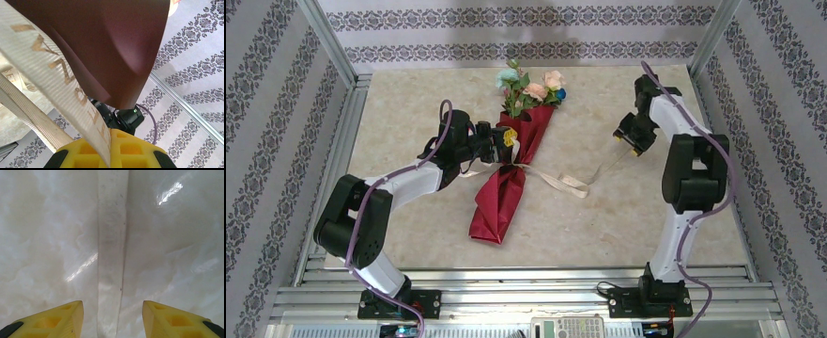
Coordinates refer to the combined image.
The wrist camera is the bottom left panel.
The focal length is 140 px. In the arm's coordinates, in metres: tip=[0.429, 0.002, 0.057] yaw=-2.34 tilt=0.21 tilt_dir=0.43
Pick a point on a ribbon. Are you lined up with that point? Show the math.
Ribbon: pixel (112, 240)
Spot straight below the gripper: (121, 274)
Gap right in the image ≈ -0.010 m
Gap up in the image ≈ 0.035 m
Image right, in the arm's axes = (cos(yaw), sin(yaw)) = (cos(-2.34), sin(-2.34)) = (-0.696, -0.718)
Image up, in the arm's axes = (-sin(yaw), cos(yaw)) = (0.718, -0.696)
Move = gap right × image right + gap up × image up = -0.010 × (-0.696, -0.718) + 0.035 × (0.718, -0.696) = (0.032, -0.017) m
Goal = tip + move = (0.429, 0.002) + (0.032, -0.017) = (0.461, -0.015) m
Distance to move = √(0.032² + (-0.017)²) = 0.036 m
Lined up (within 0.02 m)? 0.036 ≥ 0.02, so no
